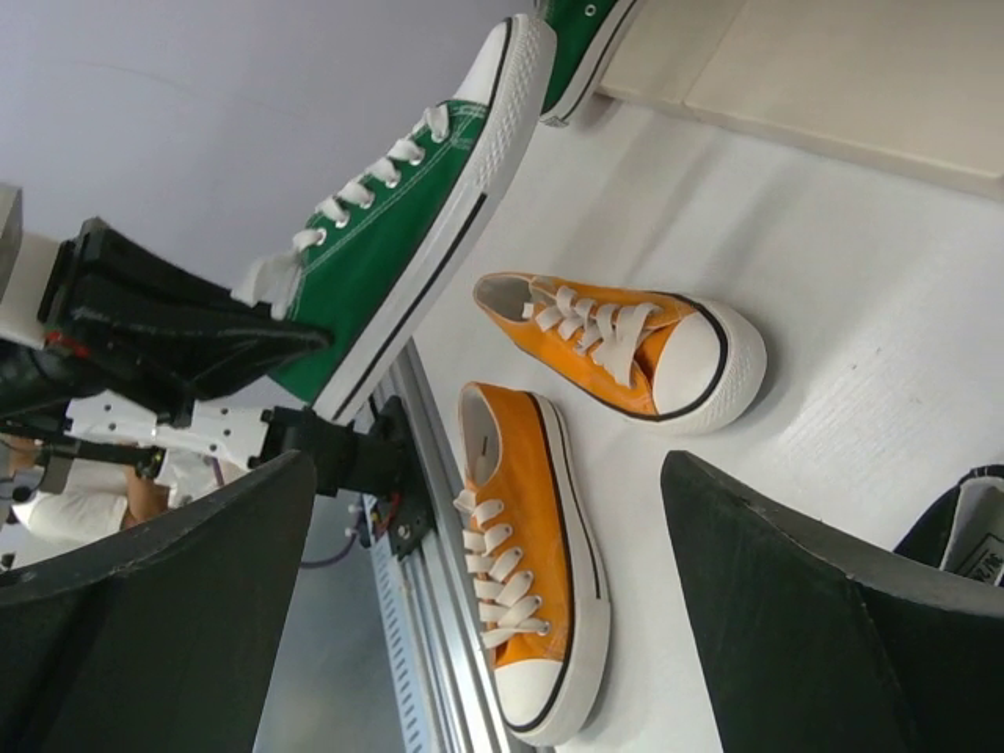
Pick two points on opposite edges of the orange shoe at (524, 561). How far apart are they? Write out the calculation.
True size ≈ 8.6 cm
Opposite edges: (470, 573), (595, 547)
Size in the image = √((595 − 470)² + (573 − 547)²) = 128 px
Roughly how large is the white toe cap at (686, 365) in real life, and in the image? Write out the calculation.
True size ≈ 5.7 cm
Opposite edges: (663, 413), (708, 323)
Size in the image = √((708 − 663)² + (413 − 323)²) = 101 px
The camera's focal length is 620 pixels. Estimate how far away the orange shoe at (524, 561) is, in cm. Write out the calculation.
Distance = focal length × true size ÷ size in the image = 620 × 8.6 ÷ 128 = 41.7 cm
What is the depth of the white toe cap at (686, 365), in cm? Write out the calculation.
Distance = focal length × true size ÷ size in the image = 620 × 5.7 ÷ 101 = 35.0 cm
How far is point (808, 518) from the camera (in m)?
0.100
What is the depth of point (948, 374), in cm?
27.6
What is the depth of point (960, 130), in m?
0.276
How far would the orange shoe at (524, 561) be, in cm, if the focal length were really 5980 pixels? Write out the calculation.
Distance = focal length × true size ÷ size in the image = 5980 × 8.6 ÷ 128 = 401.8 cm
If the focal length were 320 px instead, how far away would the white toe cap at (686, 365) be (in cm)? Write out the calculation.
Distance = focal length × true size ÷ size in the image = 320 × 5.7 ÷ 101 = 18.1 cm
